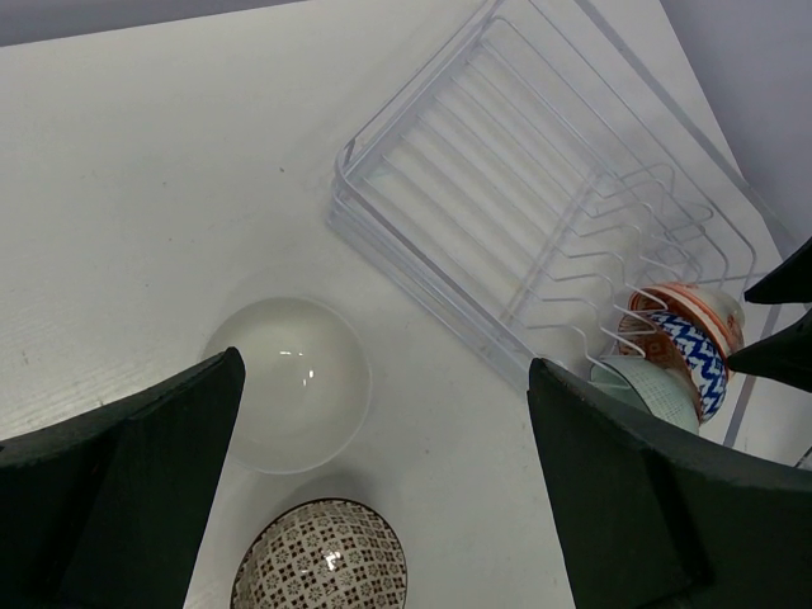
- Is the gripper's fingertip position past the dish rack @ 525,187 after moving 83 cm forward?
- Yes
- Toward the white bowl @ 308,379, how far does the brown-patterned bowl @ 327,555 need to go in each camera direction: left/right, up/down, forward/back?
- Left 2.4 cm / up 10.5 cm / forward 6.1 cm
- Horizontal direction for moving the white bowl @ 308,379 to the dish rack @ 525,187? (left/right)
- Right
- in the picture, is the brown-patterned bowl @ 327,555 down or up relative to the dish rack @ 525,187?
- Down
